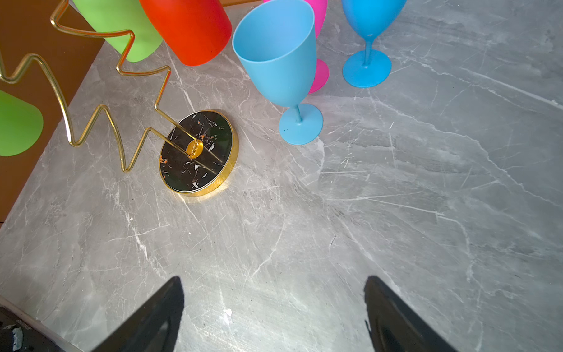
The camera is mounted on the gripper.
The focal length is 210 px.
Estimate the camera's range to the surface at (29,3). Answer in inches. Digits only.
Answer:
20.2
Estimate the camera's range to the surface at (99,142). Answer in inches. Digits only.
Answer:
19.0
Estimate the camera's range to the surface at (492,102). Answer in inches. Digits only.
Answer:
11.3
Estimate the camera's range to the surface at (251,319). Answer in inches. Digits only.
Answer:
11.2
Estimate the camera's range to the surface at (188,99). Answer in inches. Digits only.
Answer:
17.6
